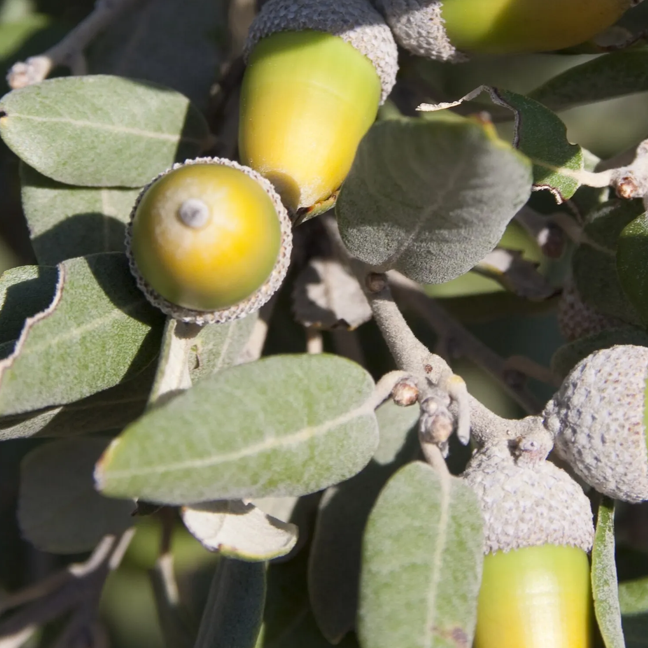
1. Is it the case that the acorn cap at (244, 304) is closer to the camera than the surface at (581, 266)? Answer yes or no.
Yes.
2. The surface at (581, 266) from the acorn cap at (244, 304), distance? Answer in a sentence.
The vector from the surface at (581, 266) to the acorn cap at (244, 304) has a length of 4.7 cm.
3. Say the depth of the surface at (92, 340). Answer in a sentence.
The distance between the lens and the surface at (92, 340) is 15.4 cm.
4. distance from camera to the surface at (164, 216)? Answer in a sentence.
In this image, the depth of the surface at (164, 216) is roughly 14.3 cm.
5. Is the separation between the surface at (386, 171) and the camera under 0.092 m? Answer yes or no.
No.
